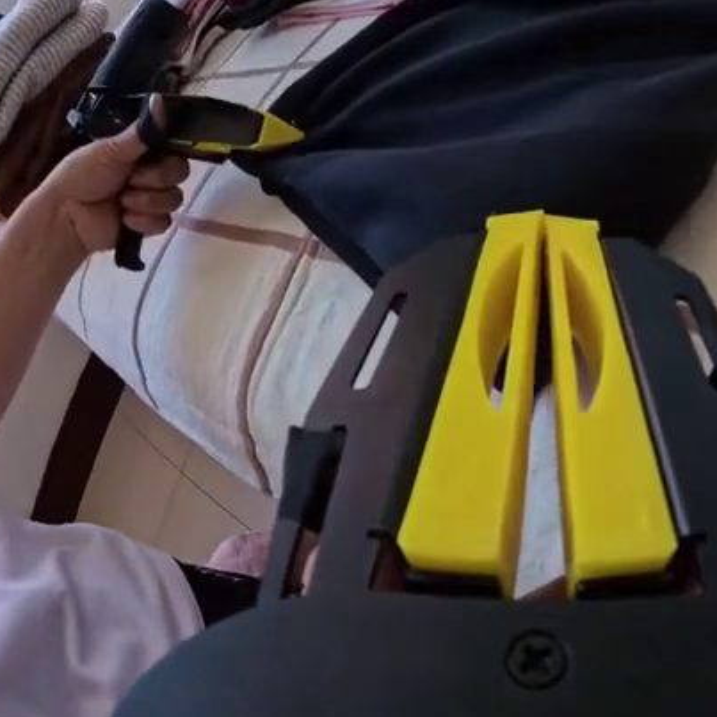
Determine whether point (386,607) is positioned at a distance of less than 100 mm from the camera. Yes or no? Yes.
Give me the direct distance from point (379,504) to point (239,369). 303 mm.
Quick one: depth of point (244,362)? 360 mm.
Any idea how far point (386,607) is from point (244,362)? 315 mm.
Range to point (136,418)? 1540 mm.
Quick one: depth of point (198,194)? 481 mm.
